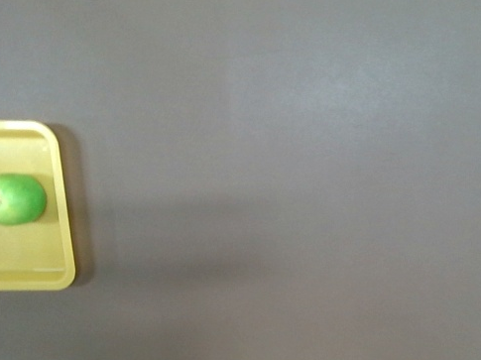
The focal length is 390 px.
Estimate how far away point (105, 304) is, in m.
0.661
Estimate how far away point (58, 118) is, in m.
0.583
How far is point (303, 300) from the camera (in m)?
0.660
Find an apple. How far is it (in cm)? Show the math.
Position in the image: (10, 198)
Edge pixels: (11, 174), (11, 225)
Size in the image = 225 - 174 = 51 px
True size ≈ 7.6 cm
Distance from the camera = focal length · true size / size in the image = 390 · 7.6 / 51 = 58.1 cm
